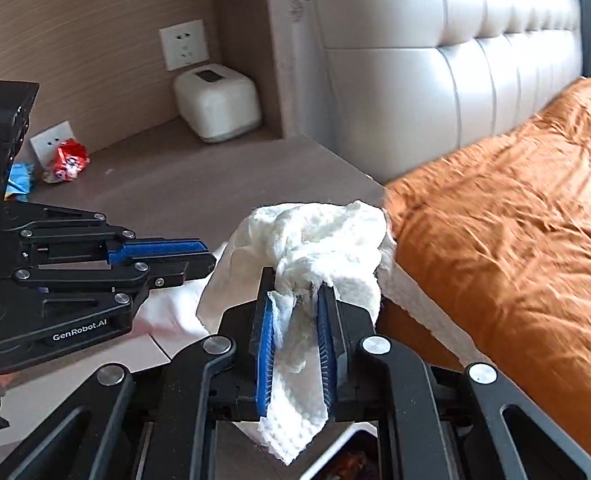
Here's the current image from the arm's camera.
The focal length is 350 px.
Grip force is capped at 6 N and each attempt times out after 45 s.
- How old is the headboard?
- Can't tell from the photo.
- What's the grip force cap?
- 6 N
- is the padded headboard at x=455, y=41 nearer to camera compared to the blue wrapper at x=20, y=182
- No
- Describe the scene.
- A black gripper holds something white and crumpled beside a bed with a shiny orange cover and a pale padded headboard. Another black gripper reaches in from the left over a grey-brown surface. Small red and blue crumpled items and a white rounded box sit toward the back.
